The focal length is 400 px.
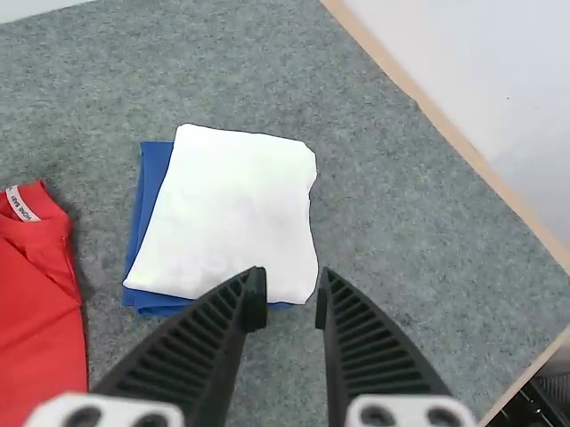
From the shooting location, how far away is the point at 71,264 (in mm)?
295

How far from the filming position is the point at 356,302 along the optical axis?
11.3 cm

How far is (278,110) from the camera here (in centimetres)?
38.8

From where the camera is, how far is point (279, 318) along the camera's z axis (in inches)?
12.62

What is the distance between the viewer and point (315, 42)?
1.390 ft

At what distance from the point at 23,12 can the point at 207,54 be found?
172 millimetres

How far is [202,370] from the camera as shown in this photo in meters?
0.088

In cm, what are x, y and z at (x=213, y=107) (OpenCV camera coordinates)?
(-6.4, -9.6, 37.5)

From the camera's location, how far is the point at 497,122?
0.398 meters

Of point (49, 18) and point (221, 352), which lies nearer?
point (221, 352)

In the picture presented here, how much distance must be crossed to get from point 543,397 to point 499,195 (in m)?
0.680

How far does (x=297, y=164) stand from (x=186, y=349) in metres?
0.242

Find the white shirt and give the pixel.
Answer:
(231, 213)

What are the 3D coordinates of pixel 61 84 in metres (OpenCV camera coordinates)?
(-0.193, -0.110, 0.354)

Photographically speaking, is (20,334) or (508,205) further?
(508,205)

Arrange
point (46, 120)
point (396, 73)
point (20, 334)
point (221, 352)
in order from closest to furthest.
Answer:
point (221, 352) < point (20, 334) < point (46, 120) < point (396, 73)

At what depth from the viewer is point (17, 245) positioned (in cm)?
28.8

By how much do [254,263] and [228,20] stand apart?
264mm
